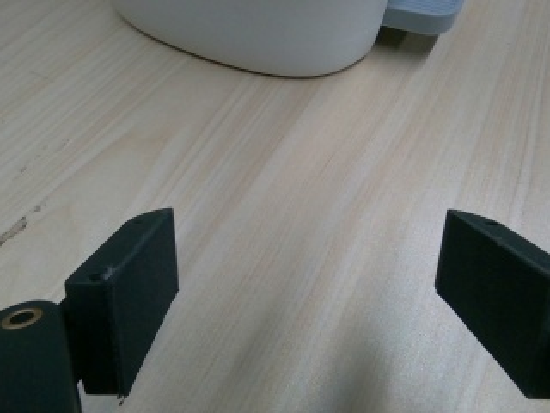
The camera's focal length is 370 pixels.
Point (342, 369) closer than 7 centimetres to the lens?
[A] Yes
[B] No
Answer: B
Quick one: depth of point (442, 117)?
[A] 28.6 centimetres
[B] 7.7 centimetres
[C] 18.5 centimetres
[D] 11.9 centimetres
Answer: C
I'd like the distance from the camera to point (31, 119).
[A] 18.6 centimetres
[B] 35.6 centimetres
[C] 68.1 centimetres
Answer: A
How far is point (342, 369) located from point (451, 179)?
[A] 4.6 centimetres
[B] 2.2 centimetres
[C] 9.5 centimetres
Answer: C
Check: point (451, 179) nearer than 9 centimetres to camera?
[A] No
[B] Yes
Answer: A
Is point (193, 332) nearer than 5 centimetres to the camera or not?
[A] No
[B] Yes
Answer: A
